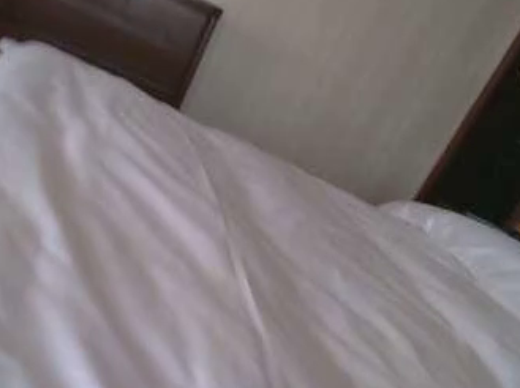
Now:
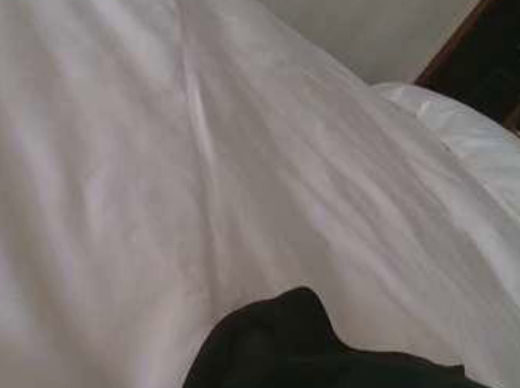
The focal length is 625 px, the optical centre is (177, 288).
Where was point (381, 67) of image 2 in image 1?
[391, 172]
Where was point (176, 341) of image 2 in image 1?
out of view
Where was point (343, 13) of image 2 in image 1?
[349, 131]
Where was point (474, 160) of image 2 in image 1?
[479, 267]
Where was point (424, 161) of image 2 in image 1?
[429, 283]
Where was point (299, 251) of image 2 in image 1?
out of view
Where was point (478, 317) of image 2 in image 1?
out of view
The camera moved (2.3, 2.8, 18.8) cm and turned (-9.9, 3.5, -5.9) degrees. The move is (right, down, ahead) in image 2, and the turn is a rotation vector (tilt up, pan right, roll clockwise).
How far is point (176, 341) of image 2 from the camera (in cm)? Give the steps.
Same point in image 1: out of view, so can't triangulate
Depth ≈ 23.6 cm
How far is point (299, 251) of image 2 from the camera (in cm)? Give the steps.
Same point in image 1: out of view, so can't triangulate
Depth ≈ 37.3 cm
